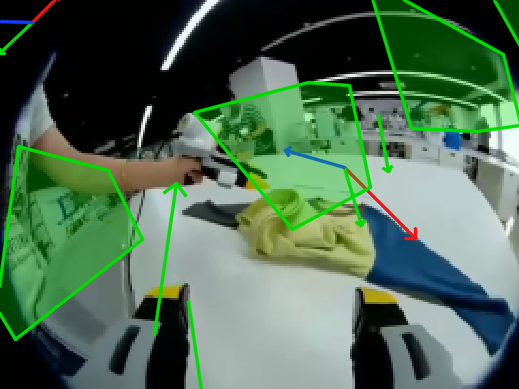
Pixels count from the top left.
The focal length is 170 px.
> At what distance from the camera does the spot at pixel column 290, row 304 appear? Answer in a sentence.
It's roughly 185 mm from the lens.
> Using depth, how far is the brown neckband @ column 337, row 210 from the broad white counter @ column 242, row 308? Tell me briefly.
About 297 mm.
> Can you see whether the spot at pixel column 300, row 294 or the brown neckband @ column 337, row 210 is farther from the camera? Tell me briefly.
the brown neckband @ column 337, row 210
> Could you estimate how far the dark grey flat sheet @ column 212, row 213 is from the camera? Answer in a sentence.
I'd estimate 511 mm.
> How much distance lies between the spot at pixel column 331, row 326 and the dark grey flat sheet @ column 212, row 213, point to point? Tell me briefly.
About 451 mm apart.
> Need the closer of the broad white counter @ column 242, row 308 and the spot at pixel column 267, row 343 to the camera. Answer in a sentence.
The spot at pixel column 267, row 343 is closer to the camera.
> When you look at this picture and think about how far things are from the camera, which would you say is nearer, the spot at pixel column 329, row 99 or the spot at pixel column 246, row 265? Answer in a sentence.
It's the spot at pixel column 246, row 265.
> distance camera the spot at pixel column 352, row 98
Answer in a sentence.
The depth is 4615 mm.
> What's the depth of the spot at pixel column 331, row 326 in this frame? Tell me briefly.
About 143 mm from the camera.
